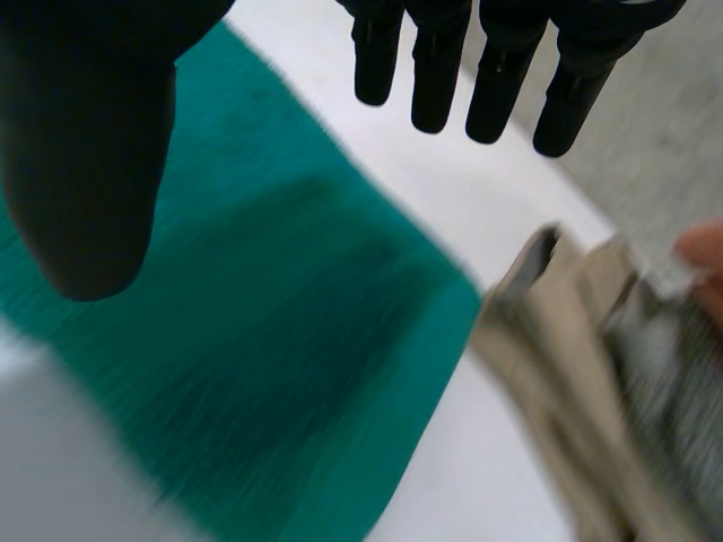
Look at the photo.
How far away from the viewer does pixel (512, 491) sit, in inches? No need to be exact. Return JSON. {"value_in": 8}
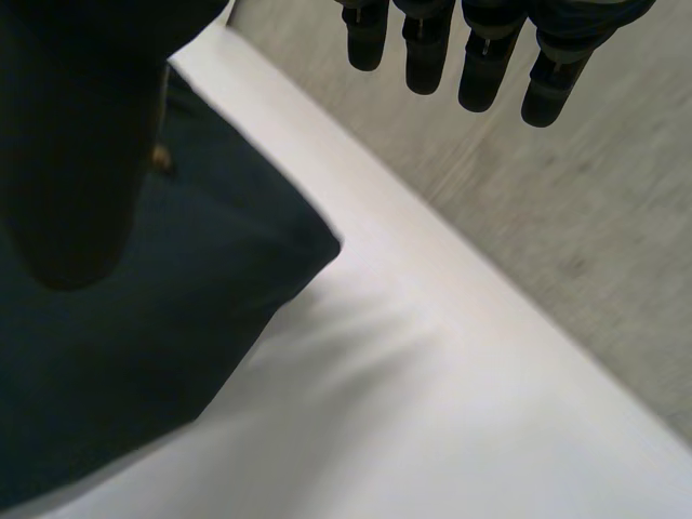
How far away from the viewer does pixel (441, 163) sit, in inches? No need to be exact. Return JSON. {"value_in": 25}
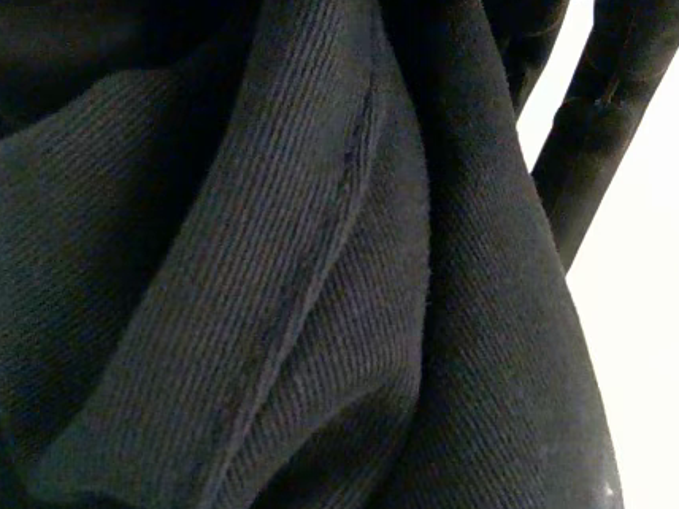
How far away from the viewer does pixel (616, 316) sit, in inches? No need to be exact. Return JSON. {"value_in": 19}
